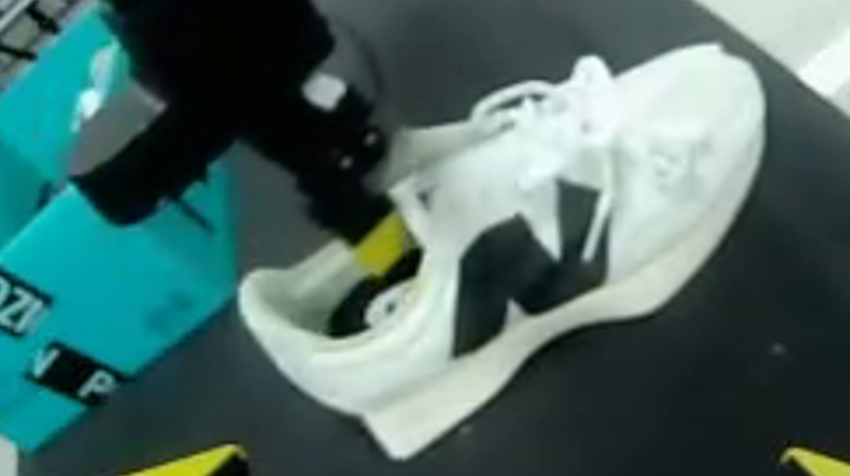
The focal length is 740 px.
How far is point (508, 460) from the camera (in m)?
0.354
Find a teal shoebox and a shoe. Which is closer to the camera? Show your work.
Teal shoebox: pixel (43, 302), depth ≈ 45.6 cm
Shoe: pixel (564, 211), depth ≈ 34.2 cm
Compare the depths: 34.2 < 45.6
Closer: shoe
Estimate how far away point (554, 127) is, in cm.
34.4
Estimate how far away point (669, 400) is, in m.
0.337
